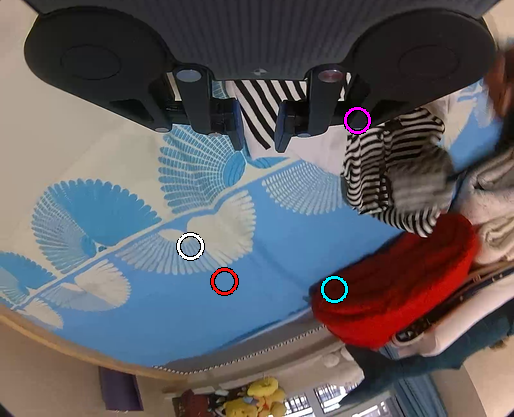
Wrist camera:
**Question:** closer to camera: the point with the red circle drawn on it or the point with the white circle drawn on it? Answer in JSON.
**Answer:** {"answer": "point with the white circle drawn on it"}

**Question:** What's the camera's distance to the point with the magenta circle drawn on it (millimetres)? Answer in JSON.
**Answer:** {"answer_mm": 80}

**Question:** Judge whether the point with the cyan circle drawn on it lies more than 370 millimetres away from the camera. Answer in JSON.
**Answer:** {"answer": true}

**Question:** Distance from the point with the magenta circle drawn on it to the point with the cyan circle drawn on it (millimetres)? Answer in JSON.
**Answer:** {"answer_mm": 654}

